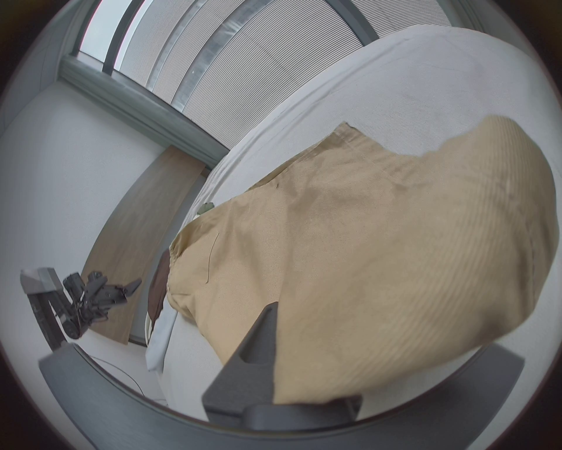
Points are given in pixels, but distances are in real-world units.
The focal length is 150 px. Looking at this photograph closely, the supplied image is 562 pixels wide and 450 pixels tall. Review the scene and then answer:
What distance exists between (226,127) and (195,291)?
1301mm

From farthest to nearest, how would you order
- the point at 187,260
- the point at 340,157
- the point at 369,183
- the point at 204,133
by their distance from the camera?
the point at 204,133
the point at 187,260
the point at 340,157
the point at 369,183

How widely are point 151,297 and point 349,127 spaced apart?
78.1 cm

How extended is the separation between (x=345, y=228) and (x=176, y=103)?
1582 mm

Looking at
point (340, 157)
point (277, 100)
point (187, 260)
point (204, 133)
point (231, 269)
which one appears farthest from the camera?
point (204, 133)

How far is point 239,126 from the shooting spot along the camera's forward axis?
42.22 inches

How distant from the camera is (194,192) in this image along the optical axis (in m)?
1.171

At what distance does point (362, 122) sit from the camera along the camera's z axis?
0.530 ft

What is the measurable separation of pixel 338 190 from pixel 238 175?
39.8 centimetres

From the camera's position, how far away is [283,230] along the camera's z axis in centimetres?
16.5

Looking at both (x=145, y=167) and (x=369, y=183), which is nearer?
(x=369, y=183)

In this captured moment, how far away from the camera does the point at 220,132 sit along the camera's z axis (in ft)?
3.669

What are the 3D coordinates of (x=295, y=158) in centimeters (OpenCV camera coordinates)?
(2.5, -10.7, 22.8)

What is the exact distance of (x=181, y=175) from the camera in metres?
1.087

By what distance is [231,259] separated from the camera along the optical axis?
0.695 ft

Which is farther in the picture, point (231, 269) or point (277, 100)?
point (277, 100)

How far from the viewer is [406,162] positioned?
0.104 m

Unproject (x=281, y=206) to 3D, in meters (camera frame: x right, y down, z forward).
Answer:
(0.002, -0.025, 0.192)

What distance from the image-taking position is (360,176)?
0.128m

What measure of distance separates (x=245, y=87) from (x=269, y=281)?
50.02 inches

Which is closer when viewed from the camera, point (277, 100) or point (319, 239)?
point (319, 239)

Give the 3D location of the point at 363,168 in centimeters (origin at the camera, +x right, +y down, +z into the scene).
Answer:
(8.1, -5.5, 13.0)

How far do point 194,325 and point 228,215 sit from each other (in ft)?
0.738
